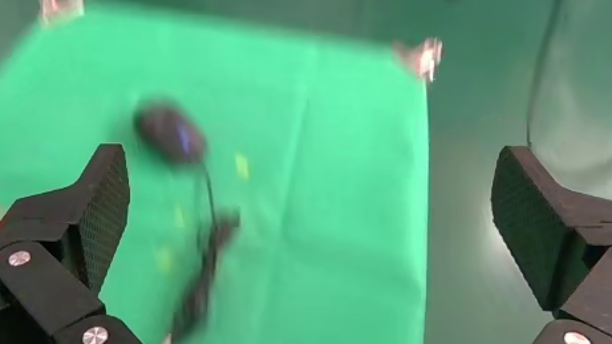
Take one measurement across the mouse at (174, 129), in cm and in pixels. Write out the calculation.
Real size: about 5.3 cm
Edges: (155, 149), (188, 116)
Apparent size = sqrt((188 - 155)^2 + (149 - 116)^2) = 47 px
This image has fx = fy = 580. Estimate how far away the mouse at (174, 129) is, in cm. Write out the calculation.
Distance = focal length * real size / apparent size = 580 * 5.3 / 47 = 65.4 cm
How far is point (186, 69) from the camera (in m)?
0.758
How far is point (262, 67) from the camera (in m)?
0.765
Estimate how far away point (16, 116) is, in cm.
69.2
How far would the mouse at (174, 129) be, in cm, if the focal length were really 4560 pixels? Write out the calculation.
Distance = focal length * real size / apparent size = 4560 * 5.3 / 47 = 514.2 cm
